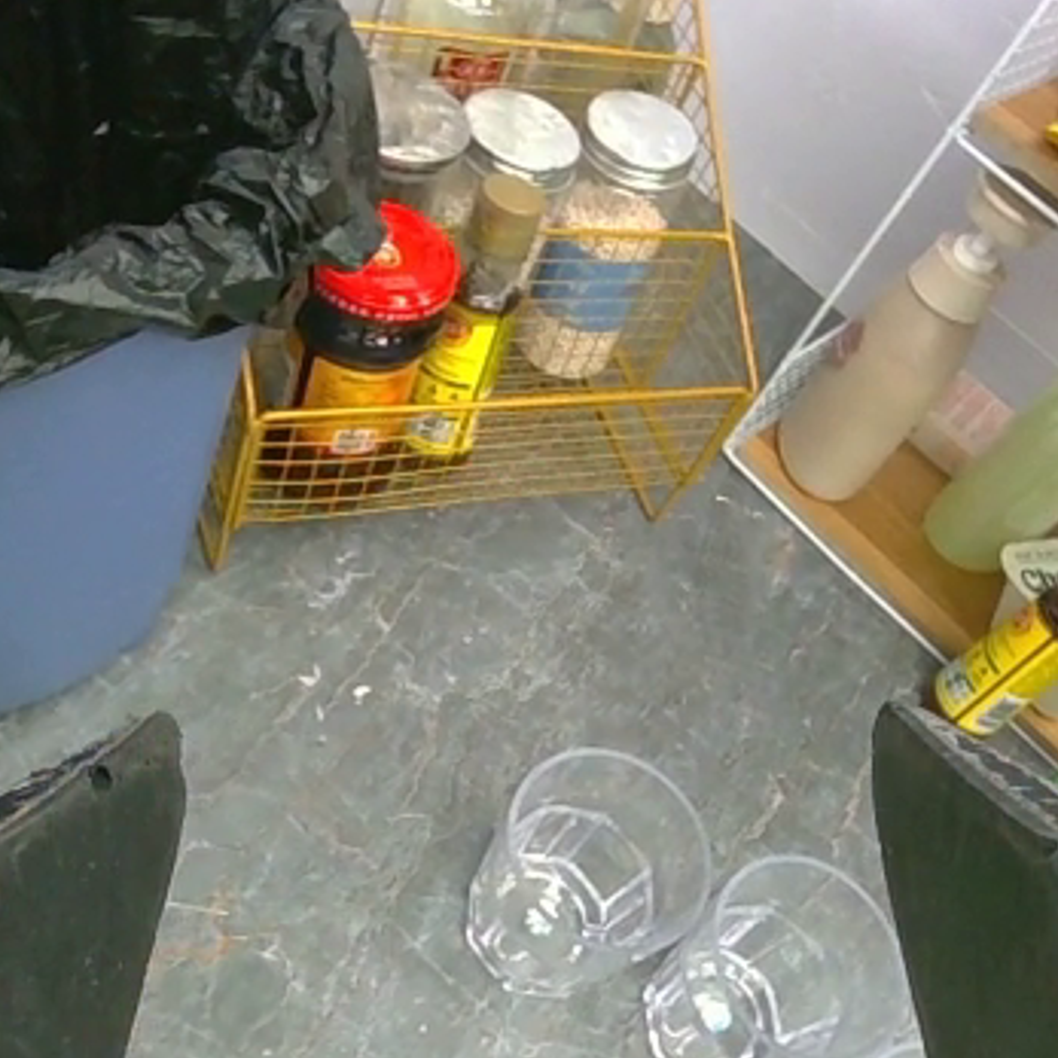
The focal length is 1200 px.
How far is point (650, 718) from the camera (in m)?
0.61
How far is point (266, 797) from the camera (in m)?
0.52
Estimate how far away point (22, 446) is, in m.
0.34
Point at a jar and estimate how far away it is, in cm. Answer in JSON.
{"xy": [638, 141], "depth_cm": 56.0}
